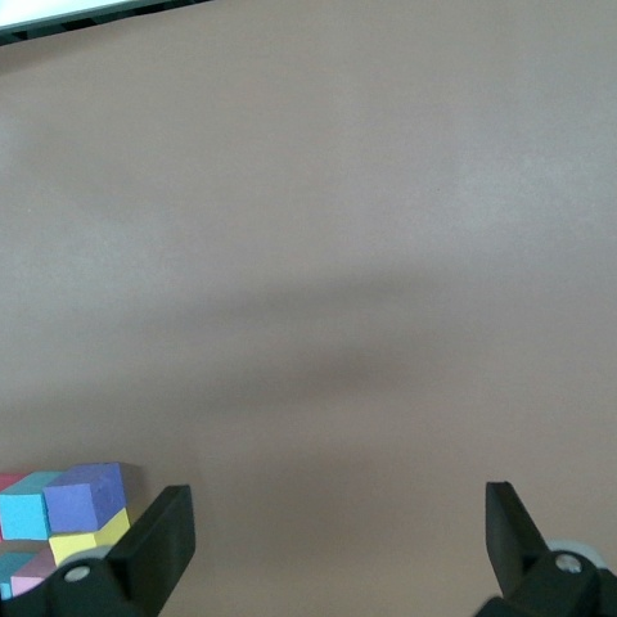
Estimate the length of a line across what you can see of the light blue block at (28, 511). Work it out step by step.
True span ≈ 7.8 cm
Opposite edges: (28, 476), (28, 539)
Span in pixels = 539 - 476 = 63 px
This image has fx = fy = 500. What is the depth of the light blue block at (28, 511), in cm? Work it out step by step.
Distance from the camera = focal length × true span / span in pixels = 500 × 7.8 / 63 = 61.9 cm
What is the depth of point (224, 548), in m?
0.640
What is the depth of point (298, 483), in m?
0.613
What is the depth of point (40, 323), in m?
0.622
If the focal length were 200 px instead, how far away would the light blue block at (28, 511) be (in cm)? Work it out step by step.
Distance from the camera = focal length × true span / span in pixels = 200 × 7.8 / 63 = 24.8 cm
